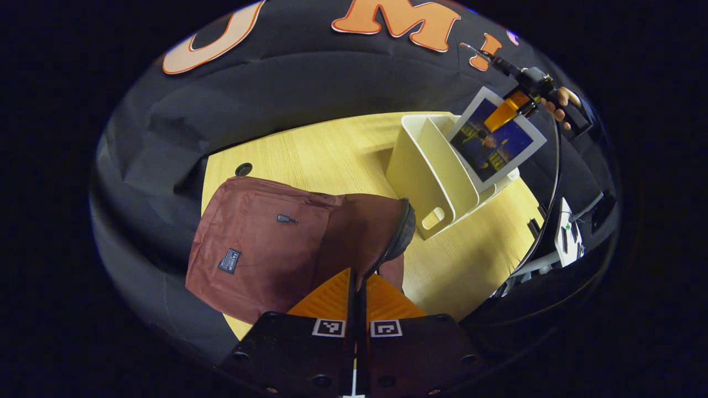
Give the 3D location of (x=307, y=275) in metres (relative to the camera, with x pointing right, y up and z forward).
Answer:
(-0.069, -0.134, 0.254)

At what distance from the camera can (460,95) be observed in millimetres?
477

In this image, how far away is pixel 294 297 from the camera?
0.757 feet

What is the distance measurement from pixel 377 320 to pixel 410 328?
1.7cm

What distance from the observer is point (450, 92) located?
0.48 meters

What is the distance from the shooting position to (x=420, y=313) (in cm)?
7.4

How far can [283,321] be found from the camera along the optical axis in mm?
60

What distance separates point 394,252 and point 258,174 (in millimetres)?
403

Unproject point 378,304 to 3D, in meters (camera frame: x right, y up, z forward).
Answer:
(0.016, -0.069, 0.087)

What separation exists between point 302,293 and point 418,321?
230 mm

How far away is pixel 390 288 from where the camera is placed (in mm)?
107

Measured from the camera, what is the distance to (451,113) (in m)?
0.59

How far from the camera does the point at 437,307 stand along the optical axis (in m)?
0.29

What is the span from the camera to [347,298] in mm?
95

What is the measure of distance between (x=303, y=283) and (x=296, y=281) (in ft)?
0.04

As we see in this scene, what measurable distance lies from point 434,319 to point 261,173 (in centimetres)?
46.4

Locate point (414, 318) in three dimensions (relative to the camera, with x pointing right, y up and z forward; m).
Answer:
(0.030, -0.064, 0.064)

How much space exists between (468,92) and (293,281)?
85.6cm
